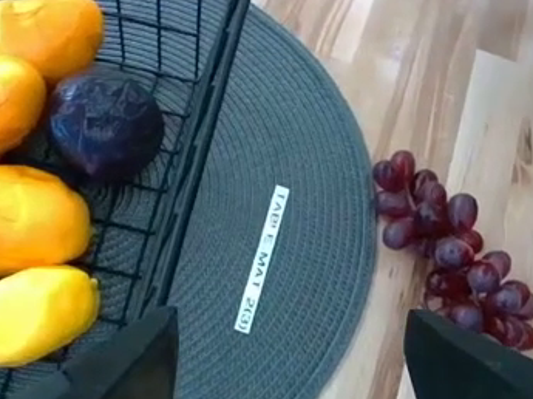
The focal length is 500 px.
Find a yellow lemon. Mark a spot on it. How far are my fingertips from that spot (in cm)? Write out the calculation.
Where the fingertips would meet: pixel (303, 333), depth ≈ 11.0 cm
Yellow lemon: pixel (31, 313), depth ≈ 24.4 cm
Forward = object depth − fingertip depth = 24.4 − 11.0 = 13.4 cm
Right of the fingertips ≈ -12.0 cm
Down from the fingertips ≈ 1.4 cm
Straight-line distance = √(forward² + right² + down²) = √(13.4² + (-12.0)² + 1.4²) = 18.0 cm
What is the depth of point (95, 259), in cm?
30.0
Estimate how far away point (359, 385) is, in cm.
29.4
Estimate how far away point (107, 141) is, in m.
0.266
